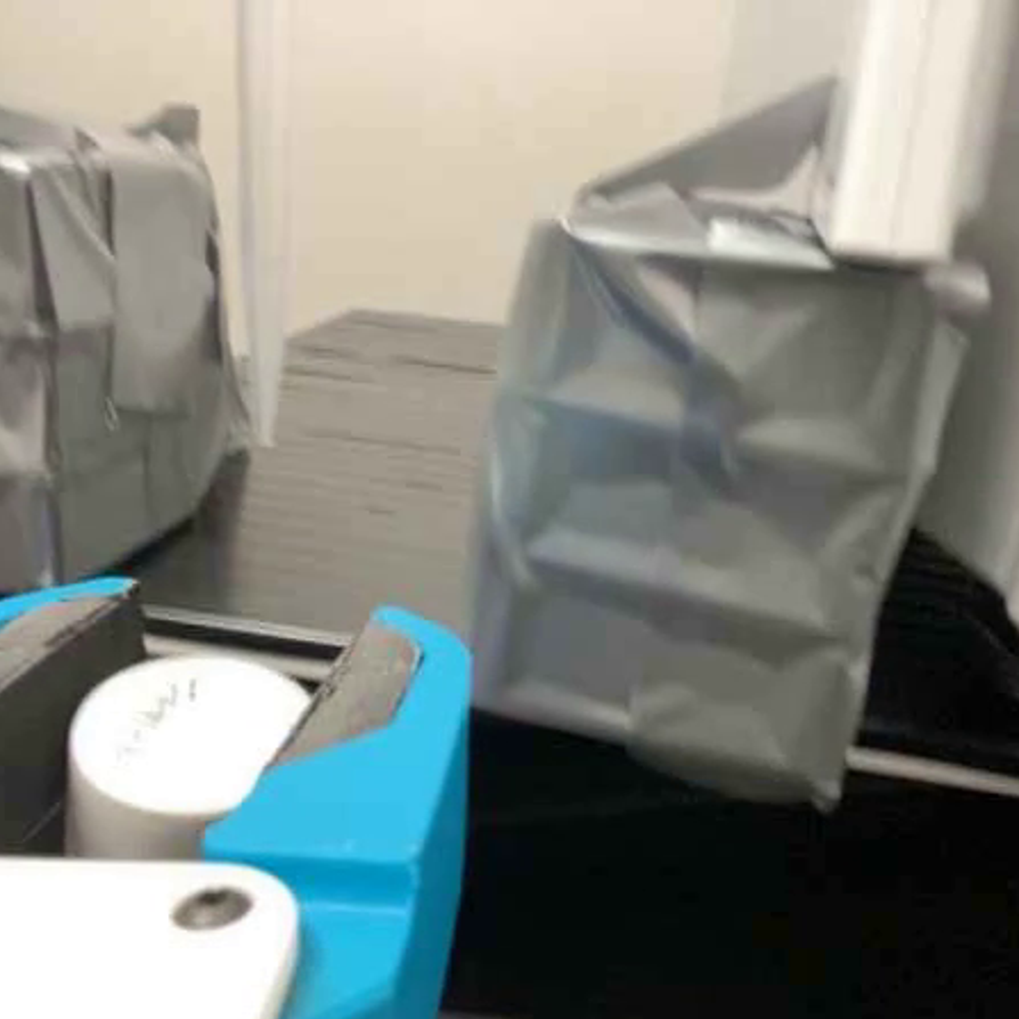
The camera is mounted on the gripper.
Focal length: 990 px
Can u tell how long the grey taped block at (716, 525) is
about 154 millimeters

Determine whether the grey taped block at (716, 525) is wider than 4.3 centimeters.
yes

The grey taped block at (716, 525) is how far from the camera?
about 204 millimeters

